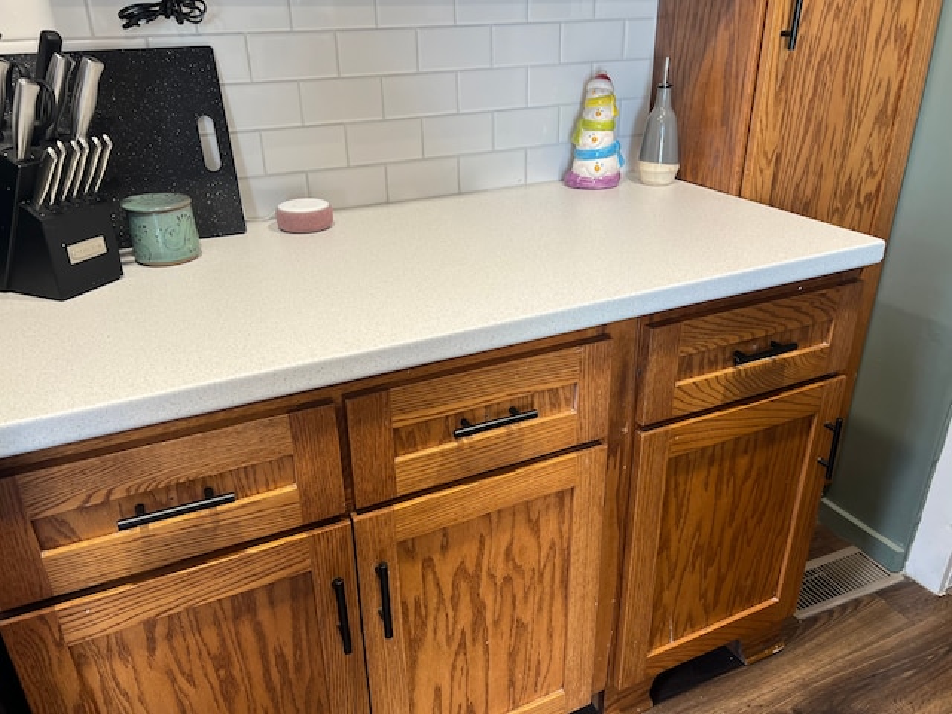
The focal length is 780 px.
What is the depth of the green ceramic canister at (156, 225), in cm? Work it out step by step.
Edges: (129, 230), (198, 230)
Actual span ≈ 10.8 cm
Span in the image = 198 - 129 = 69 px
Depth = focal length · actual span / span in the image = 780 · 10.8 / 69 = 122.1 cm
